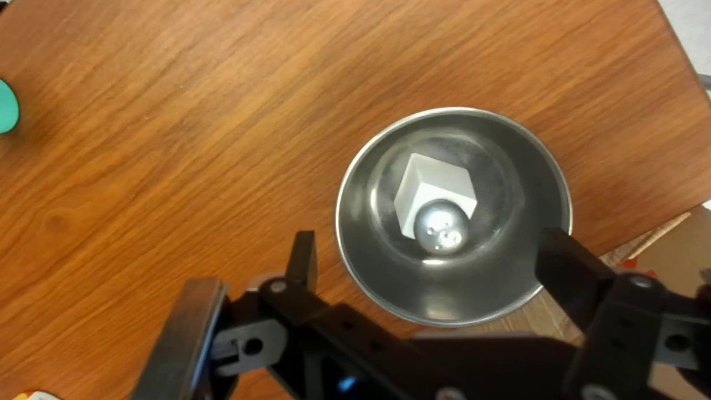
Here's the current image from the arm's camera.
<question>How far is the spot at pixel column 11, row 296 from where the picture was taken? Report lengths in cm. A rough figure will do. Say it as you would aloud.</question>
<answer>Thirty-two centimetres.</answer>
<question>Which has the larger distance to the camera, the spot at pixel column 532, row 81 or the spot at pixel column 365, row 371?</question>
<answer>The spot at pixel column 532, row 81.</answer>
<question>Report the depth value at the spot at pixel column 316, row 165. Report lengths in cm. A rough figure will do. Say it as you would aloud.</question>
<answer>Twenty-six centimetres.</answer>
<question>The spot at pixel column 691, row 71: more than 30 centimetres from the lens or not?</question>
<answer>No.</answer>
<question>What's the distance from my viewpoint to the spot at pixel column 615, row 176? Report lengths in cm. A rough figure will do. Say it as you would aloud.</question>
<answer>Twenty-four centimetres.</answer>
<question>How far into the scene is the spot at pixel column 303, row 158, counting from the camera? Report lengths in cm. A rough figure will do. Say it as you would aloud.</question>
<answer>Twenty-six centimetres.</answer>
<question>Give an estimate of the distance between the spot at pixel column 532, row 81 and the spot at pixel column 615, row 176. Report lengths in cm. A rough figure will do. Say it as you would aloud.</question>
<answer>Eight centimetres.</answer>
